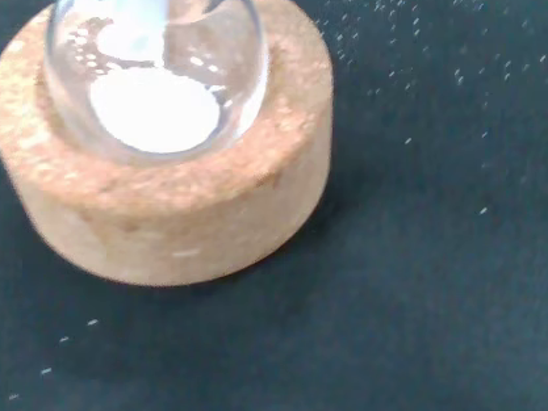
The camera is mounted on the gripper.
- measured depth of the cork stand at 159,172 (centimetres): 16.7
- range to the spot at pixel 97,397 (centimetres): 16.8
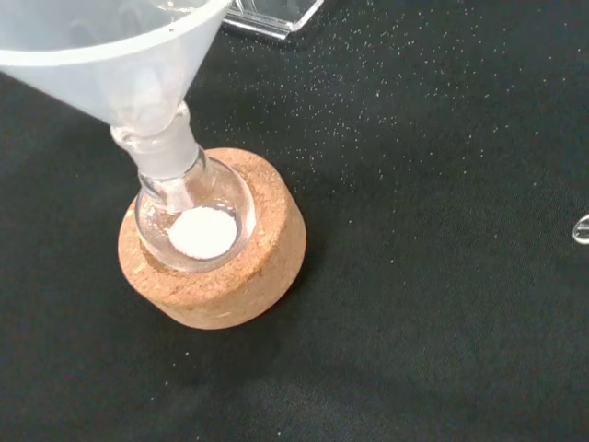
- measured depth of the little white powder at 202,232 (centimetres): 22.5
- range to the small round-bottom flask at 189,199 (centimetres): 21.5
